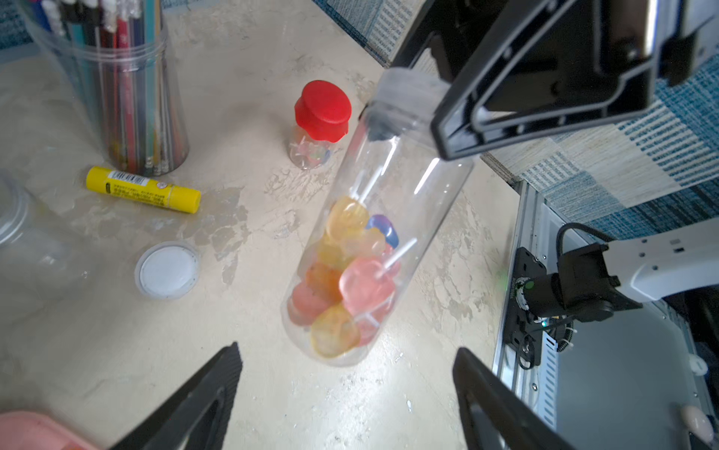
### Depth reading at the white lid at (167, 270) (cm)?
About 26 cm.

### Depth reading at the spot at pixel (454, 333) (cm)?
About 37 cm.

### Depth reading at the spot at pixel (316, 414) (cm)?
About 26 cm.

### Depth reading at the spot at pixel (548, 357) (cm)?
About 42 cm.

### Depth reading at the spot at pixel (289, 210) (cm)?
About 34 cm.

